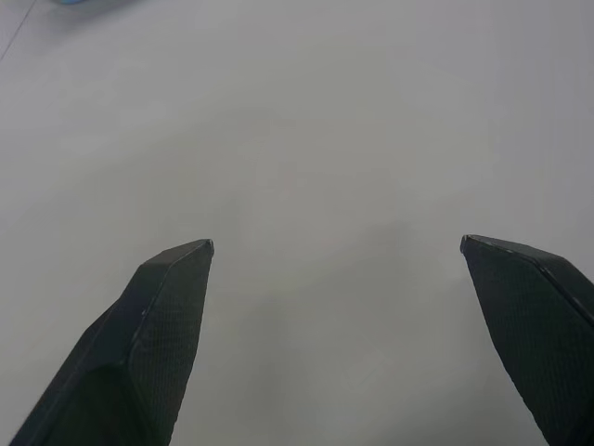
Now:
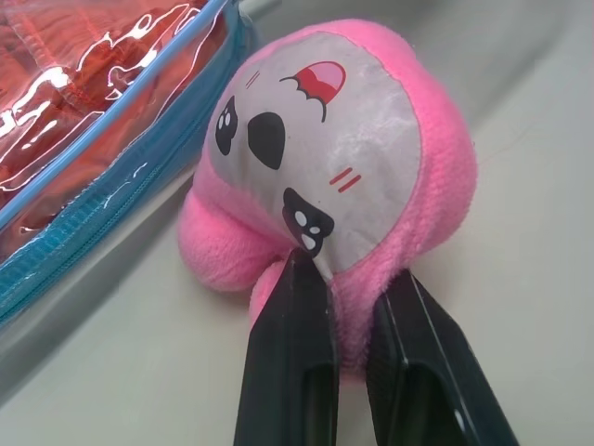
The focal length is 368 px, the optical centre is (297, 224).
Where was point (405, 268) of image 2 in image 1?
on the gripper
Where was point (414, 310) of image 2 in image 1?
on the gripper
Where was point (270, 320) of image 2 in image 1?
on the gripper
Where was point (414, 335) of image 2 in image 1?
on the gripper
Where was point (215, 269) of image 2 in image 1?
out of view
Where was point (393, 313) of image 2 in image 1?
on the gripper
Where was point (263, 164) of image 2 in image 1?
out of view
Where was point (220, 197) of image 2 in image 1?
out of view
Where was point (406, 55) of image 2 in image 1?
out of view
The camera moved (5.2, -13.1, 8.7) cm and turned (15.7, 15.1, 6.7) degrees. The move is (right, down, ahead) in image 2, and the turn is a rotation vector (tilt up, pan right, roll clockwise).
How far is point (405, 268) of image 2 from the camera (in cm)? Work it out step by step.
Same point in image 1: it moves with the camera, so can't triangulate
Depth by eye ≈ 7.0 cm
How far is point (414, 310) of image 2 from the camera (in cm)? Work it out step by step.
Same point in image 1: it moves with the camera, so can't triangulate
Depth by eye ≈ 6.3 cm
